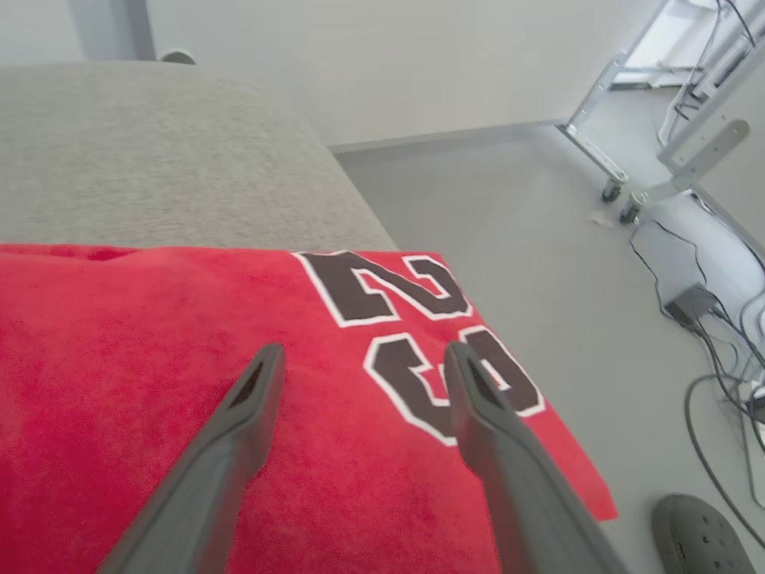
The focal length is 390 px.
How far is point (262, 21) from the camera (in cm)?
49.7
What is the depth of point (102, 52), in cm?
39.4
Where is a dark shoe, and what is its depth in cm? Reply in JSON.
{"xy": [692, 542], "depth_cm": 41.8}
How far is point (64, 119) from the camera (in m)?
0.239
